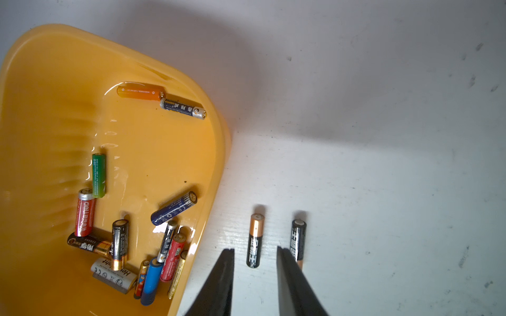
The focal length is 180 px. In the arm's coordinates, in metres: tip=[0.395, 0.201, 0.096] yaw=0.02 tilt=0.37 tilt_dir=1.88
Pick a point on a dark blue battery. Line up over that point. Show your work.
Dark blue battery: pixel (174, 208)
Spot straight below the gripper: (262, 202)
Gap right in the image ≈ -0.085 m
Gap up in the image ≈ -0.004 m
Image right, in the arm's axes = (cos(yaw), sin(yaw)) = (cos(0.02), sin(0.02)) = (1.000, 0.020)
Image up, in the arm's axes = (-sin(yaw), cos(yaw)) = (-0.020, 1.000)
Move = gap right × image right + gap up × image up = -0.085 × (1.000, 0.020) + (-0.004) × (-0.020, 1.000) = (-0.085, -0.006) m
Target = tip + move = (0.395, 0.201) + (-0.085, -0.006) = (0.310, 0.195) m
Length of the move = √((-0.085)² + (-0.006)²) = 0.085 m
Lined up to begin with (within 0.02 m)? 0.085 ≥ 0.02, so no
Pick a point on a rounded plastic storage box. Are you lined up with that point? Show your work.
Rounded plastic storage box: pixel (54, 82)
Spot straight below the gripper: (262, 202)
Gap right in the image ≈ -0.164 m
Gap up in the image ≈ 0.099 m
Image right, in the arm's axes = (cos(yaw), sin(yaw)) = (cos(0.02), sin(0.02)) = (1.000, 0.020)
Image up, in the arm's axes = (-sin(yaw), cos(yaw)) = (-0.020, 1.000)
Move = gap right × image right + gap up × image up = -0.164 × (1.000, 0.020) + 0.099 × (-0.020, 1.000) = (-0.166, 0.096) m
Target = tip + move = (0.395, 0.201) + (-0.166, 0.096) = (0.229, 0.297) m
Length of the move = √((-0.166)² + 0.096²) = 0.192 m
Lined up (within 0.02 m)? 0.192 ≥ 0.02, so no
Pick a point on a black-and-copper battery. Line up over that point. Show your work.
Black-and-copper battery: pixel (256, 240)
Spot straight below the gripper: (262, 202)
Gap right in the image ≈ -0.005 m
Gap up in the image ≈ -0.031 m
Image right, in the arm's axes = (cos(yaw), sin(yaw)) = (cos(0.02), sin(0.02)) = (1.000, 0.020)
Image up, in the arm's axes = (-sin(yaw), cos(yaw)) = (-0.020, 1.000)
Move = gap right × image right + gap up × image up = -0.005 × (1.000, 0.020) + (-0.031) × (-0.020, 1.000) = (-0.004, -0.031) m
Target = tip + move = (0.395, 0.201) + (-0.004, -0.031) = (0.391, 0.170) m
Length of the move = √((-0.004)² + (-0.031)²) = 0.031 m
Lined up to begin with (within 0.02 m)? 0.031 ≥ 0.02, so no
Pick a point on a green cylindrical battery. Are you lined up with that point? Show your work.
Green cylindrical battery: pixel (99, 175)
Spot straight below the gripper: (262, 202)
Gap right in the image ≈ -0.169 m
Gap up in the image ≈ 0.022 m
Image right, in the arm's axes = (cos(yaw), sin(yaw)) = (cos(0.02), sin(0.02)) = (1.000, 0.020)
Image up, in the arm's axes = (-sin(yaw), cos(yaw)) = (-0.020, 1.000)
Move = gap right × image right + gap up × image up = -0.169 × (1.000, 0.020) + 0.022 × (-0.020, 1.000) = (-0.169, 0.019) m
Target = tip + move = (0.395, 0.201) + (-0.169, 0.019) = (0.226, 0.220) m
Length of the move = √((-0.169)² + 0.019²) = 0.170 m
Lined up (within 0.02 m)? 0.170 ≥ 0.02, so no
